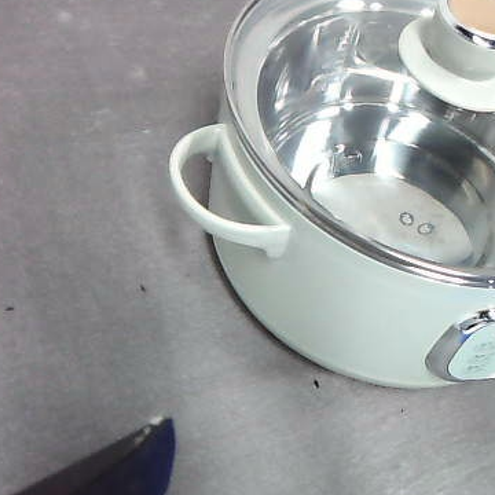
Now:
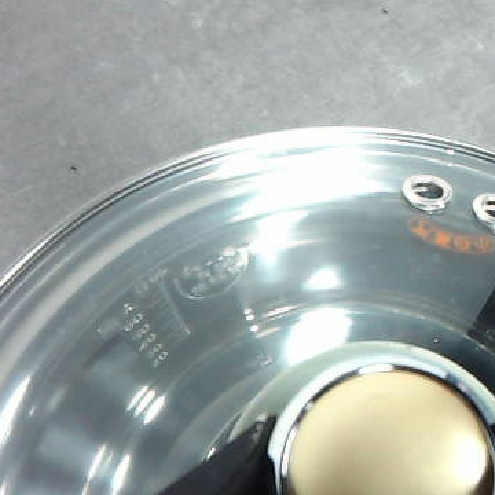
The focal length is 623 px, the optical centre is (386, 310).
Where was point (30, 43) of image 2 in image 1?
out of view
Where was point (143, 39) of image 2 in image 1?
out of view
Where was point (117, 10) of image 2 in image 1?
out of view
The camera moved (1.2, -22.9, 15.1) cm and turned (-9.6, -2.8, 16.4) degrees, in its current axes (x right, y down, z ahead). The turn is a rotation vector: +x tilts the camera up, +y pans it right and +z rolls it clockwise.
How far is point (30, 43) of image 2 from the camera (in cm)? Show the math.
Match in image 1: out of view, so can't triangulate
Depth ≈ 39.5 cm
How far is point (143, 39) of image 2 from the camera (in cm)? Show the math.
Match in image 1: out of view, so can't triangulate
Depth ≈ 40.3 cm
